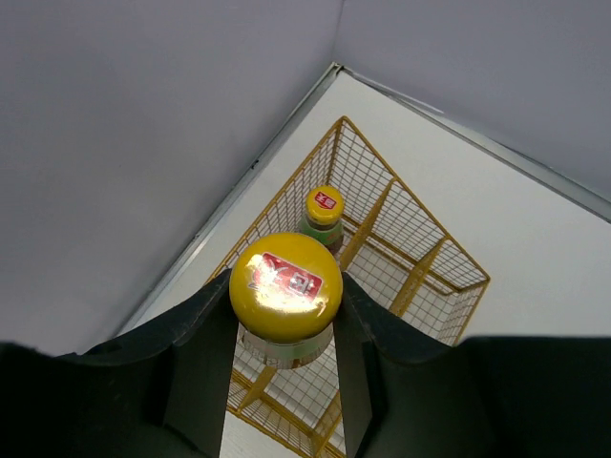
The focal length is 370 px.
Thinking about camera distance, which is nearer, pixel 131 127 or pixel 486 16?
pixel 131 127

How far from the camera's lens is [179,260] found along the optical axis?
565mm

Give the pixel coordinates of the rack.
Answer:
[420,258]

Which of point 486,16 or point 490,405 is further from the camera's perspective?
point 486,16

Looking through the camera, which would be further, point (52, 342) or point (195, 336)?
point (52, 342)

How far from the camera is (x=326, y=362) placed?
0.492 meters

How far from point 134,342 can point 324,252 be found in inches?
2.25

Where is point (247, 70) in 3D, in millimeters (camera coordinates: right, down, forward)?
(-65, -198, 447)

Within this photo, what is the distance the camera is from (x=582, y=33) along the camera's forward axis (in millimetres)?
416

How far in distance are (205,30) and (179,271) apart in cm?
32.3

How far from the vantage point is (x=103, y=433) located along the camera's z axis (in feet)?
0.152

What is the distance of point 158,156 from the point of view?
0.397m

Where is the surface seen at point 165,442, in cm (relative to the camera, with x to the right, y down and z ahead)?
(-2.4, 3.7, 6.5)

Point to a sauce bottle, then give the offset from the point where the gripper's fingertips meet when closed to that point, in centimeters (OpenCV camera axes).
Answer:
(285, 286), offset (0.1, -0.2, -4.5)

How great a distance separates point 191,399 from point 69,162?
11.56 inches

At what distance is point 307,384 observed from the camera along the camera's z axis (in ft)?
1.588

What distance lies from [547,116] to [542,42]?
0.118m

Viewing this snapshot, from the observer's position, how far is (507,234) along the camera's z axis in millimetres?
560

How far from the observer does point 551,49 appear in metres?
0.448
